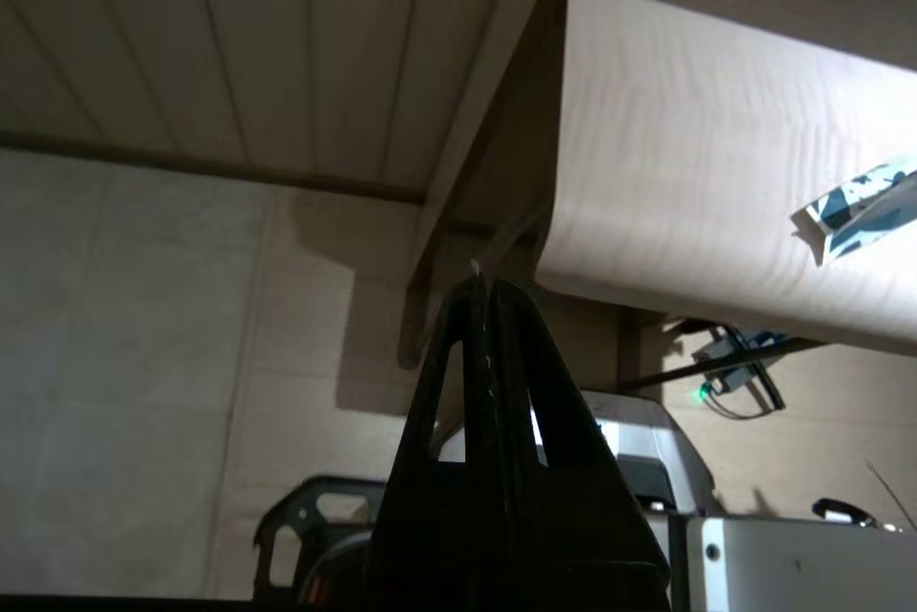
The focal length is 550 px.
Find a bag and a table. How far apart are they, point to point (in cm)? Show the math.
Bag: pixel (887, 200), depth ≈ 36.7 cm
Table: pixel (685, 178), depth ≈ 34.5 cm
Difference in the image plane ≈ 14.7 cm
Depth difference = 36.7 − 34.5 = 2.2 cm
Straight-line distance = √(difference in the image plane² + depth difference²) = √(14.7² + 2.2²) = 14.9 cm
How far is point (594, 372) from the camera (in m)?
1.16
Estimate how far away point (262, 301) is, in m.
1.06
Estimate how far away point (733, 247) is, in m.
0.34
